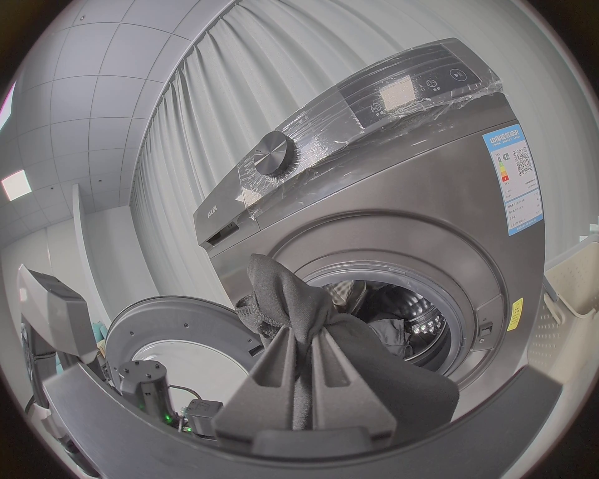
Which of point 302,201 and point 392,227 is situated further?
point 302,201

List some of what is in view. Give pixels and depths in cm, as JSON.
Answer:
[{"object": "drum", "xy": [427, 321], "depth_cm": 42.3}]

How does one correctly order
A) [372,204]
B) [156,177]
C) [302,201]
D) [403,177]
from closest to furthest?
[403,177], [372,204], [302,201], [156,177]

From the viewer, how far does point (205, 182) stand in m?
1.042

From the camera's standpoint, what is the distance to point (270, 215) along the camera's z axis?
237 mm

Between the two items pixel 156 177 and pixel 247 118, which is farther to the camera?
pixel 156 177

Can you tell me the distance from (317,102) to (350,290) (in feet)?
1.791

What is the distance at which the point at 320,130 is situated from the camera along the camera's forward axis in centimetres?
16.7

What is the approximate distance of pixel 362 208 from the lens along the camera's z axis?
0.175 meters

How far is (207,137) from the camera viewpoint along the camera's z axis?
3.093 feet

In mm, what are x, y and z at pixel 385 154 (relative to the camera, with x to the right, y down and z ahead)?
(88, -88, 144)

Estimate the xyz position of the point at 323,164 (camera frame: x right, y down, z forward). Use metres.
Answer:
(0.027, -0.085, 0.175)

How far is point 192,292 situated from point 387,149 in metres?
2.106

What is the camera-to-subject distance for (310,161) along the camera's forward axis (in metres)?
0.179

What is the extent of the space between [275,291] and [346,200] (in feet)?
0.449

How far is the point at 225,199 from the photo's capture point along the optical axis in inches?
10.94

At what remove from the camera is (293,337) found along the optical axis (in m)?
0.074

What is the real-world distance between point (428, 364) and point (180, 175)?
5.998 ft
